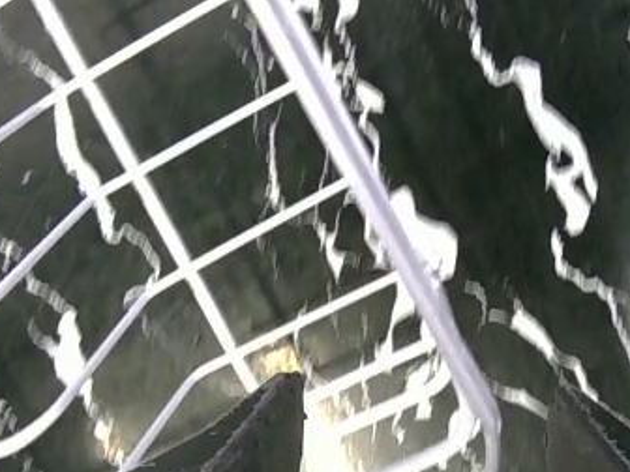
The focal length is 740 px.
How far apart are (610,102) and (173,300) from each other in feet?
0.498

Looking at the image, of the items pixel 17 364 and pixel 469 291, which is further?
pixel 17 364

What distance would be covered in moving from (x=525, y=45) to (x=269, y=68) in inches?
3.06

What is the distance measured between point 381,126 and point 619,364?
0.103m

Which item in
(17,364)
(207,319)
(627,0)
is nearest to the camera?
(627,0)

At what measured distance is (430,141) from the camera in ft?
0.730

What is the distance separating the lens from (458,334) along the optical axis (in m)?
0.226

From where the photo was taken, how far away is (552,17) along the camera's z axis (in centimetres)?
20.9

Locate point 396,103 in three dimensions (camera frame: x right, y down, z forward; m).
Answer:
(0.025, -0.040, 0.224)

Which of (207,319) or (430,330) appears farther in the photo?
(207,319)

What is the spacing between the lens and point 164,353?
0.255 metres

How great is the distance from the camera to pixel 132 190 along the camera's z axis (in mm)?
251

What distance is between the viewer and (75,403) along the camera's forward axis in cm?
26.7

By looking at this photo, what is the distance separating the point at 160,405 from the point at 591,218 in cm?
15.6

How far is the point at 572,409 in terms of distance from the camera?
0.400 feet

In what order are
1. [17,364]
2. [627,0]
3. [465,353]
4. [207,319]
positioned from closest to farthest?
[627,0] < [465,353] < [207,319] < [17,364]

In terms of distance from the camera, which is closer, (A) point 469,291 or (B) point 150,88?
(A) point 469,291

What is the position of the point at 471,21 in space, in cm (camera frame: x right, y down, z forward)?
(4.6, -6.2, 21.6)

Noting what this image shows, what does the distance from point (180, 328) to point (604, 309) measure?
0.138 metres

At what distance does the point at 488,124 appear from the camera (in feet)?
0.713

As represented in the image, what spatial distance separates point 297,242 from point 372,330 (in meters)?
0.037

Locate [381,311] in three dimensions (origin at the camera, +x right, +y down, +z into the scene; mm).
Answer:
(21, 24, 233)

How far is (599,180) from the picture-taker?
0.688 ft
